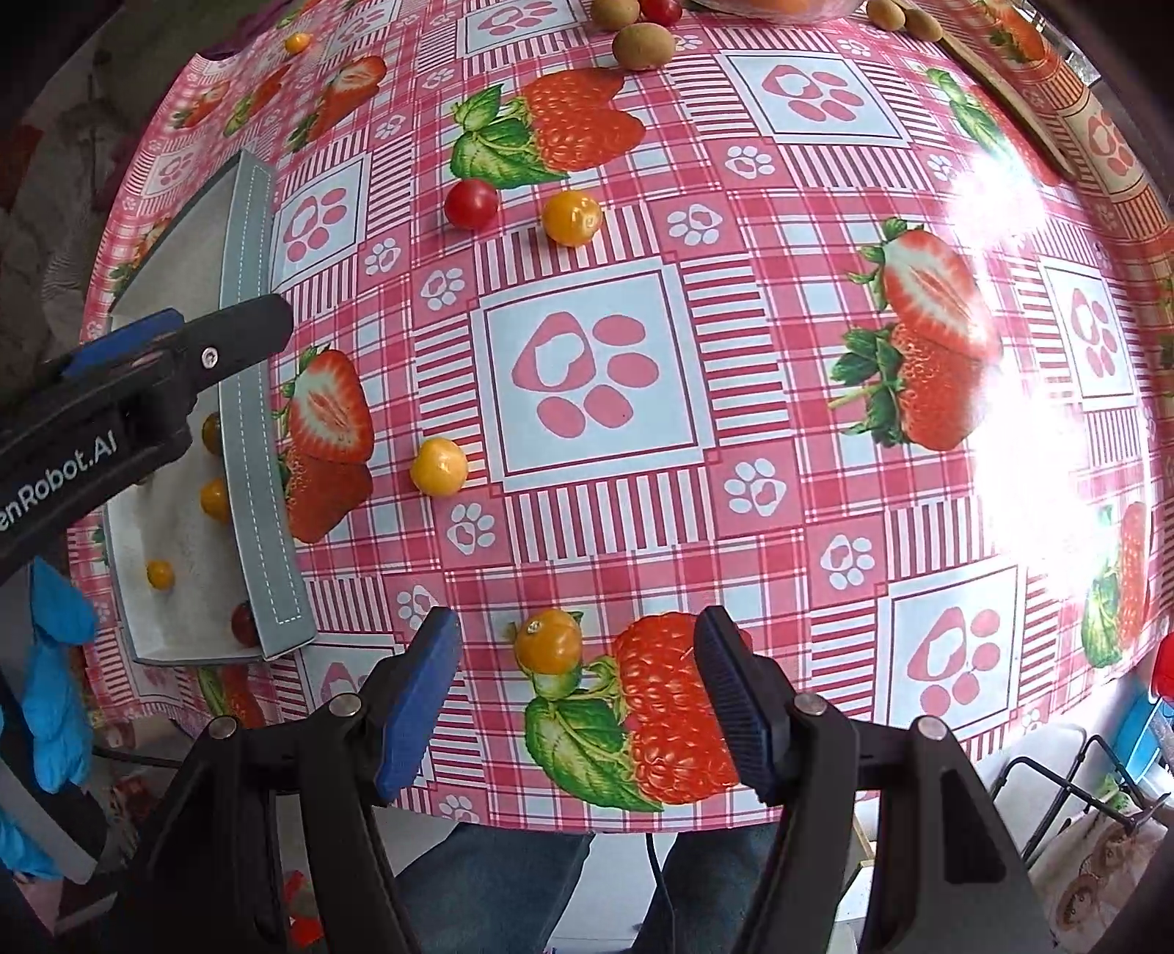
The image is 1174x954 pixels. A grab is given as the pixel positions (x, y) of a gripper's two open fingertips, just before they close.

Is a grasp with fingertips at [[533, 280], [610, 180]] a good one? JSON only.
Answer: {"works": true}

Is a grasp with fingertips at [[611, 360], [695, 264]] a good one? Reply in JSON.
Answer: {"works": false, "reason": "misses"}

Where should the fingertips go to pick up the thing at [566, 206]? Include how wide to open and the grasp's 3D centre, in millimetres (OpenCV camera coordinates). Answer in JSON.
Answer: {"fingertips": [[522, 251], [631, 205]], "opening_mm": 43, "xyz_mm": [0, -98, 141]}

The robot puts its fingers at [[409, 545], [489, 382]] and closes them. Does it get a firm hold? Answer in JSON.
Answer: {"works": true}

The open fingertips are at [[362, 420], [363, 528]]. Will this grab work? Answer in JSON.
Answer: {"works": false, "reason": "misses"}

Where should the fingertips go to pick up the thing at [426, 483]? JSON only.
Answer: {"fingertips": [[447, 528], [453, 407]]}

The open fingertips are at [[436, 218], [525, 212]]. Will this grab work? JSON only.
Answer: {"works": true}

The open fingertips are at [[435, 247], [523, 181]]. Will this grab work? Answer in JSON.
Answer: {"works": true}

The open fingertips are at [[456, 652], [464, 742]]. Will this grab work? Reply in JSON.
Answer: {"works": false, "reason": "misses"}

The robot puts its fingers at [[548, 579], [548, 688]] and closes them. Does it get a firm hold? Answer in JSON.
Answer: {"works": true}

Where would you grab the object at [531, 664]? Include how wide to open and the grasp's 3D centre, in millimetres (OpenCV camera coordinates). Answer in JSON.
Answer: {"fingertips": [[506, 597], [604, 679]], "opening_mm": 44, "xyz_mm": [-7, 47, 149]}

